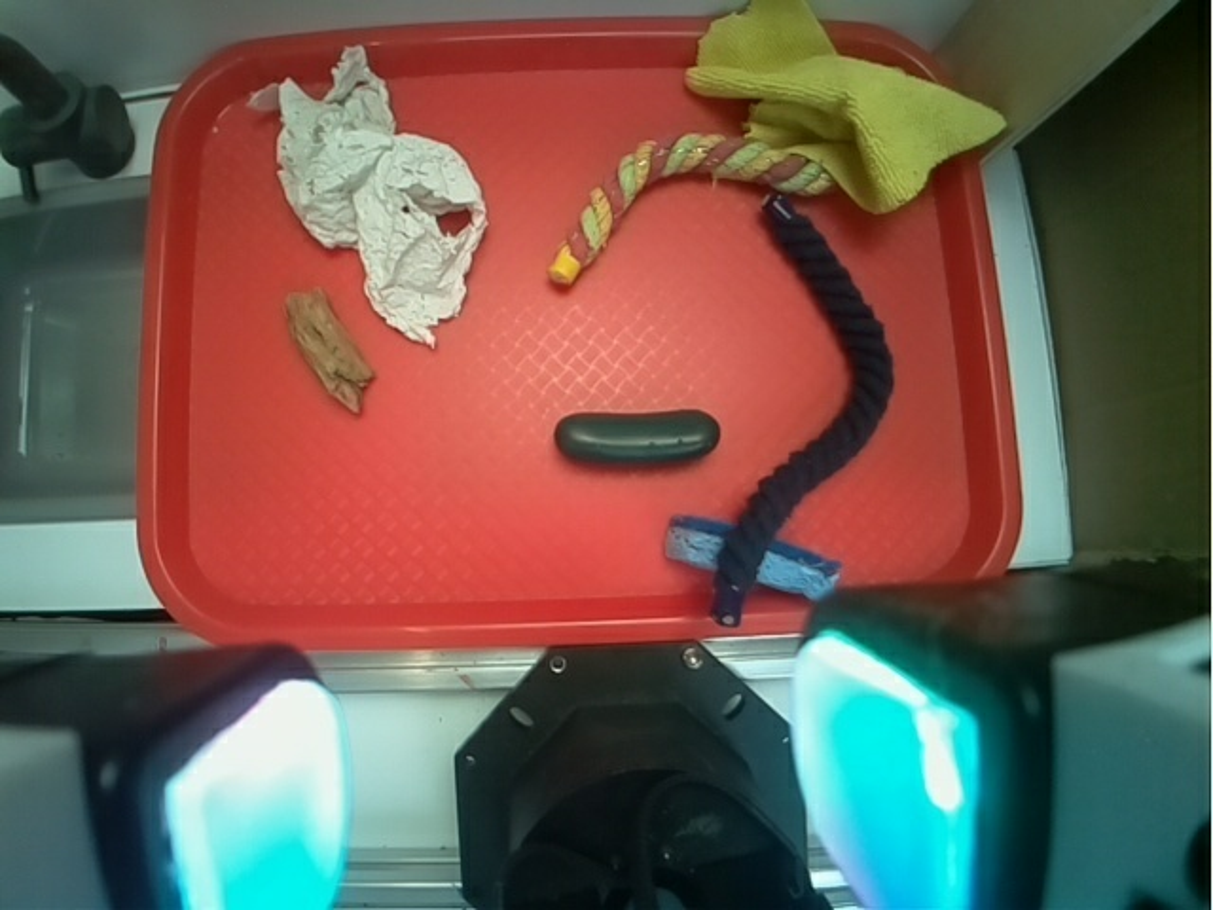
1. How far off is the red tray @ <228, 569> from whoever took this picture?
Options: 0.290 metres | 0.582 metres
0.290 metres
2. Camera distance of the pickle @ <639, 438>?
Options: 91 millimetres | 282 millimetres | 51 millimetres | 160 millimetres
282 millimetres
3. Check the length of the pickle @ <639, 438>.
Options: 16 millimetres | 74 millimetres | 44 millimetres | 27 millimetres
74 millimetres
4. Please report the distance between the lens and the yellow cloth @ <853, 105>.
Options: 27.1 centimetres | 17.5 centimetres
27.1 centimetres
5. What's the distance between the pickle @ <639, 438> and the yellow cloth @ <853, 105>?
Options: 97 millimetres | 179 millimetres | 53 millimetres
179 millimetres
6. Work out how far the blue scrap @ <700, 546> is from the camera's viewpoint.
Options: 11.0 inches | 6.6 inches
11.0 inches
